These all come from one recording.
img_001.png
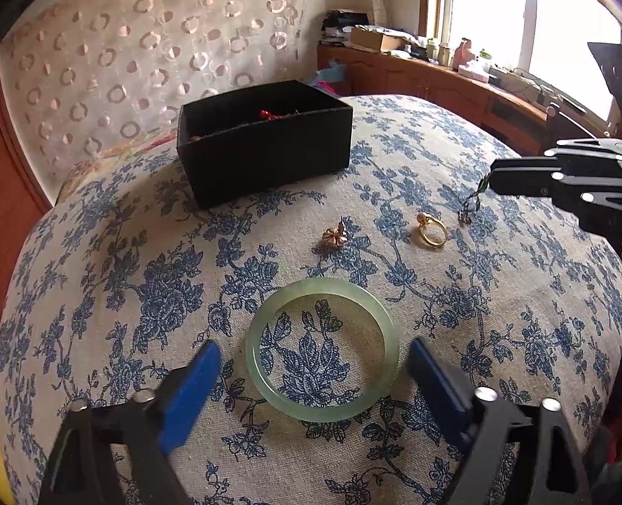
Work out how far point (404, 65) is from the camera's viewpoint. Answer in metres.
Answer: 1.186 m
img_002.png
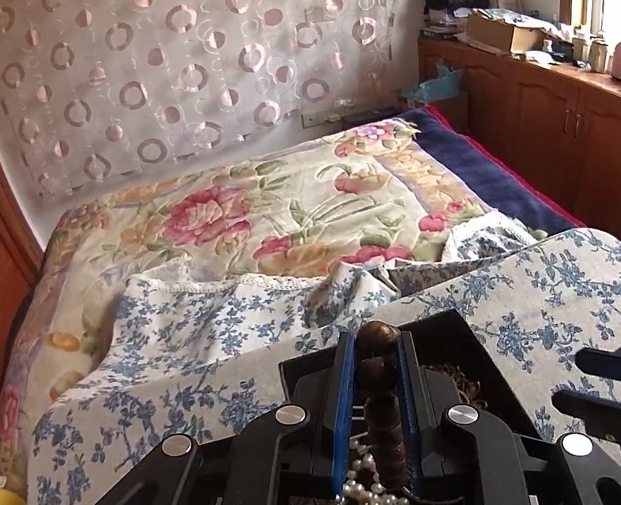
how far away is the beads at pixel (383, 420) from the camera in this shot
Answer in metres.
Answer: 0.115 m
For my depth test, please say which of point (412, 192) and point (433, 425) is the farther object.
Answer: point (412, 192)
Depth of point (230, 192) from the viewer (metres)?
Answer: 1.140 m
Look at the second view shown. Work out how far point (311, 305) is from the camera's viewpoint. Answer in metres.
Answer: 0.692 m
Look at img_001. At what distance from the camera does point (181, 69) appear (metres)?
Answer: 1.369 m
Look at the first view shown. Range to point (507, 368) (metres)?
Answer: 0.101 m
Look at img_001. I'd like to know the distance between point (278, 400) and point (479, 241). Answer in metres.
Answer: 0.166 m
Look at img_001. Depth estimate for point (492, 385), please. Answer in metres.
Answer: 0.096 m
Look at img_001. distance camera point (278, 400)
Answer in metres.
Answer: 0.098 m
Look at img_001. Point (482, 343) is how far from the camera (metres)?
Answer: 0.113 m
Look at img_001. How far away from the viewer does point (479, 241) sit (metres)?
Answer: 0.161 m
